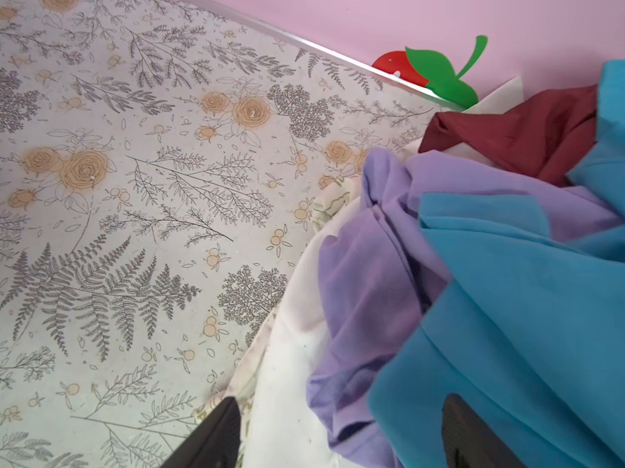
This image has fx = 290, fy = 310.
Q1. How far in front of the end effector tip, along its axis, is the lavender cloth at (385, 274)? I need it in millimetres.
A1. 85

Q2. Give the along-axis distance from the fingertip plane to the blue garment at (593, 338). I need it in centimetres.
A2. 1.5

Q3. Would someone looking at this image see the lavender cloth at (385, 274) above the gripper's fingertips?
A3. yes

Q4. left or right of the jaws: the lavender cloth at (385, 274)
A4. right

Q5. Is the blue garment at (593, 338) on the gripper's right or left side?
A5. right

